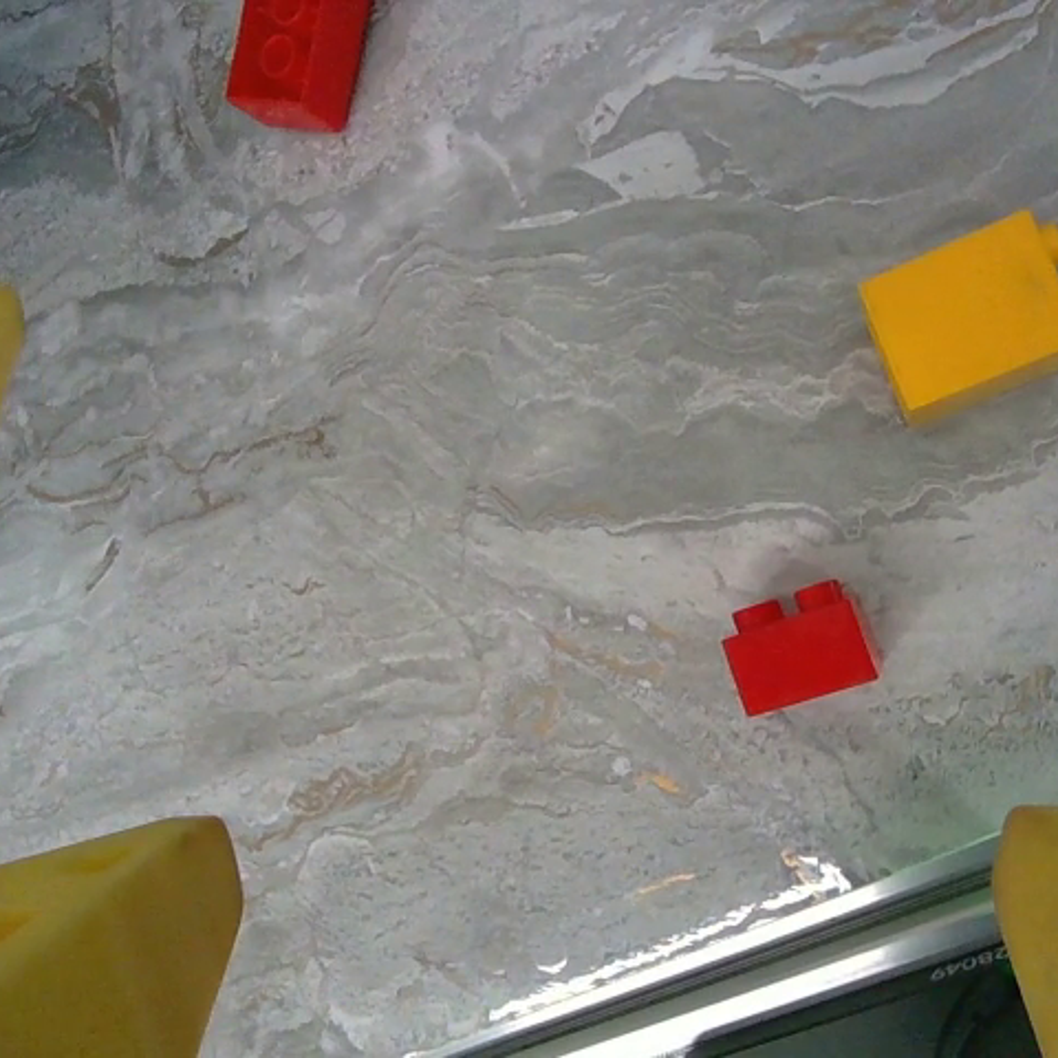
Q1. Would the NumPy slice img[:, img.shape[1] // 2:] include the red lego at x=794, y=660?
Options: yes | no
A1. yes

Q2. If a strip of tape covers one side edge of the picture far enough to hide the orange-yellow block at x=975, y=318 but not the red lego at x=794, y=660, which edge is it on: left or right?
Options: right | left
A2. right

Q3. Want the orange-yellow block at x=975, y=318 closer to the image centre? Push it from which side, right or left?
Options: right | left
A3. right

